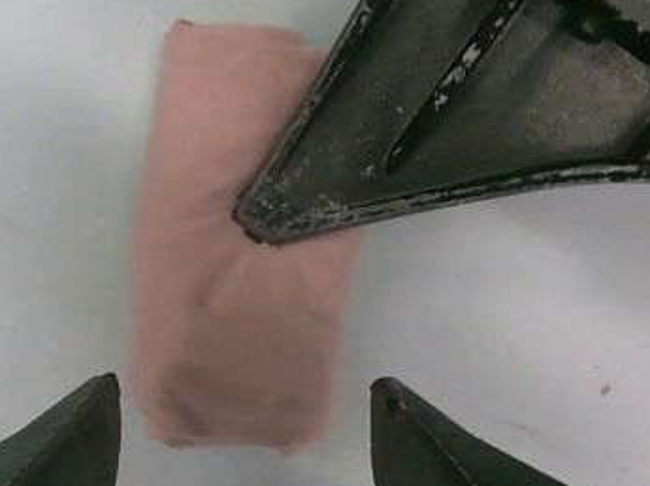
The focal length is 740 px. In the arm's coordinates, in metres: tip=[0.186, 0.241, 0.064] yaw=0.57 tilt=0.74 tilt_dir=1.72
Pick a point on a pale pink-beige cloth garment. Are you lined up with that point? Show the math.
Pale pink-beige cloth garment: pixel (236, 317)
Spot straight below the gripper: (211, 362)
Offset right in the image ~ 0.006 m
Offset up in the image ~ 0.011 m
Image right, in the arm's axes = (cos(yaw), sin(yaw)) = (cos(0.57), sin(0.57)) = (0.842, 0.540)
Image up, in the arm's axes = (-sin(yaw), cos(yaw)) = (-0.540, 0.842)
Move = offset right * image right + offset up * image up = 0.006 * (0.842, 0.540) + 0.011 * (-0.540, 0.842) = (-0.001, 0.013) m
New position = tip + move = (0.186, 0.241) + (-0.001, 0.013) = (0.185, 0.254) m
Length of the move = sqrt((-0.001)**2 + 0.013**2) = 0.013 m
Lined up (within 0.02 m)? 0.013 < 0.02, so yes
